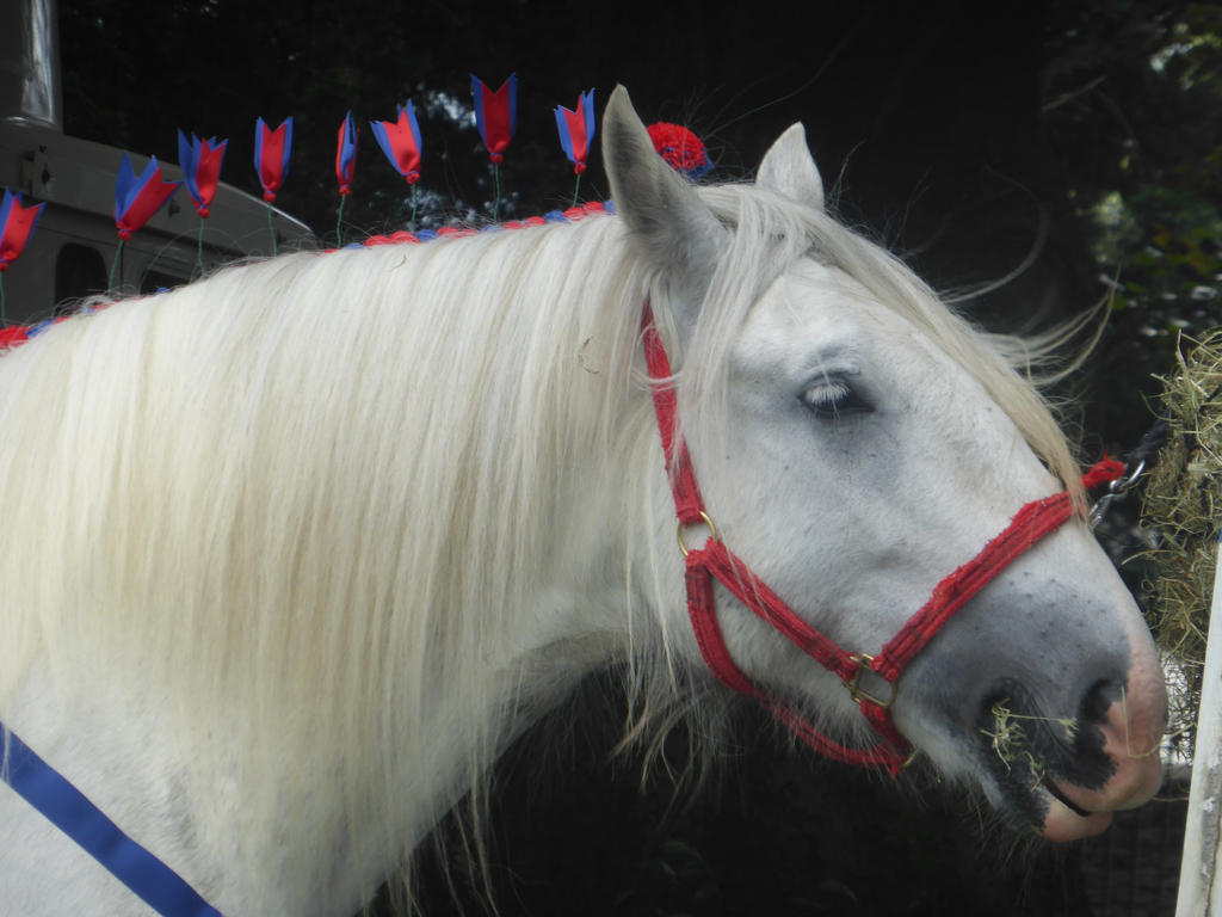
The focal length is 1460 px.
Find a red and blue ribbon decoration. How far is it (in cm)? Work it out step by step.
Position in the image: (497, 124)
Edges: (498, 221), (501, 84)
Apparent size = √((501 - 498)² + (221 - 84)²) = 137 px
Physical size ≈ 13.0 cm
Depth = focal length × physical size / apparent size = 1460 × 13.0 / 137 = 138.5 cm
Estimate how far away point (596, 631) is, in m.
1.152
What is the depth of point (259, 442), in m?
1.103
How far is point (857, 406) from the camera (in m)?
1.063
